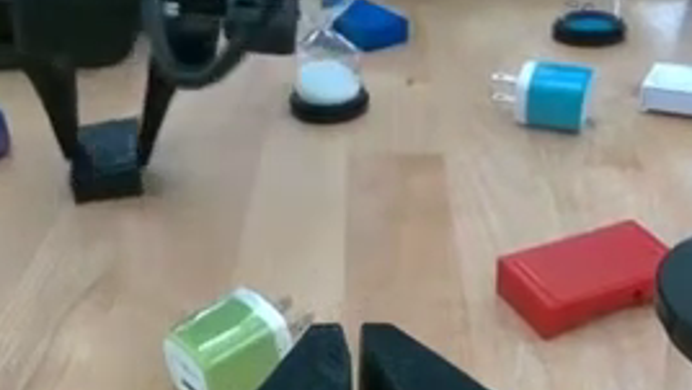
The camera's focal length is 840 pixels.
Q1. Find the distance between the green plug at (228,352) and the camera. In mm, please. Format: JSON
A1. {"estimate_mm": 267}

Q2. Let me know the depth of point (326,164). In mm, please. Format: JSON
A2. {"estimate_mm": 429}

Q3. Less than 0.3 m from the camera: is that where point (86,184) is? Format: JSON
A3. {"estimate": false}

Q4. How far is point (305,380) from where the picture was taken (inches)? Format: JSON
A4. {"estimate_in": 3.4}

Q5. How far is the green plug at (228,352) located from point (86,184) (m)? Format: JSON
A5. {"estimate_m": 0.173}

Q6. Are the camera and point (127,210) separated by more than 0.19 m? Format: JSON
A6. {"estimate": true}

